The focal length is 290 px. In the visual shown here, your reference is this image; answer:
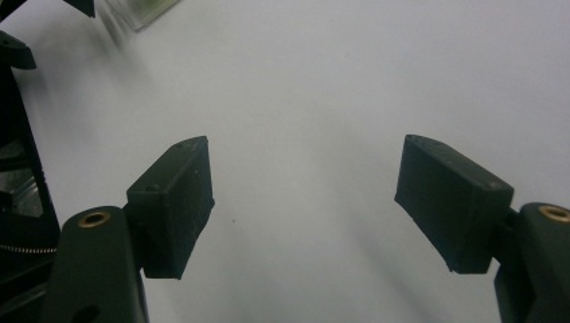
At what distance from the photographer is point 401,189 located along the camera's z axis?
0.334ft

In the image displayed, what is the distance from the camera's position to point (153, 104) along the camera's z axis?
24.8cm

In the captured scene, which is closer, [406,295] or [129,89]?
[406,295]

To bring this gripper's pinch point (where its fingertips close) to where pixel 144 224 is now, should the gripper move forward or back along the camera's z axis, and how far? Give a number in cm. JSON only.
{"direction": "back", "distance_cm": 4.2}

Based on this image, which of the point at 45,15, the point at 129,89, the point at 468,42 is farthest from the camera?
the point at 45,15

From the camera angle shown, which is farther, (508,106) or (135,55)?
(135,55)

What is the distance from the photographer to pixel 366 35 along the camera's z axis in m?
0.21

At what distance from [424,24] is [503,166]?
0.11 m

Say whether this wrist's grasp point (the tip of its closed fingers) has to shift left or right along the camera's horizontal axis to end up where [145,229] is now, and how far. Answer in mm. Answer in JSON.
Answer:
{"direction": "left", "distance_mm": 43}

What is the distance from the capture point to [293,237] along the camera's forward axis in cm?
16.9

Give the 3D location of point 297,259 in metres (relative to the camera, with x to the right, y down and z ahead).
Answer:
(0.007, 0.055, 0.164)

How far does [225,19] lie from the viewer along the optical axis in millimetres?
265

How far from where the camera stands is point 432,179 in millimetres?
85

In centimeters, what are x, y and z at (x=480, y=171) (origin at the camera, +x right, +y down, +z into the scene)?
(5.1, 0.3, 7.5)

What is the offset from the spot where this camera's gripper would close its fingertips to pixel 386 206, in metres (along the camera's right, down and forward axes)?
(0.048, 0.019, 0.049)

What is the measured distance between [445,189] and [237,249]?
12.9 centimetres

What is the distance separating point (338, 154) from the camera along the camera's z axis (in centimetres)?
18.2

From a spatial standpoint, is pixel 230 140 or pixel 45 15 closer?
pixel 230 140

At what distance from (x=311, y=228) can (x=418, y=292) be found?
0.06m

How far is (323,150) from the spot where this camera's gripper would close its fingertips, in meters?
0.08

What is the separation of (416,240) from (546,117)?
0.318ft

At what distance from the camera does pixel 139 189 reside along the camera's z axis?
2.74 inches

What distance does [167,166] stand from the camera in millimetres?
81

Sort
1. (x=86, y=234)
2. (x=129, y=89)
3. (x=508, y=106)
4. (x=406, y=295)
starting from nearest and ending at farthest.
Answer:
1. (x=86, y=234)
2. (x=406, y=295)
3. (x=508, y=106)
4. (x=129, y=89)

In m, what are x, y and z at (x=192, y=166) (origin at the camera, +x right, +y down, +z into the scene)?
(-0.027, 0.001, 0.086)

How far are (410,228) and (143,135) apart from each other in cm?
20.7

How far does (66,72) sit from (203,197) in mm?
314
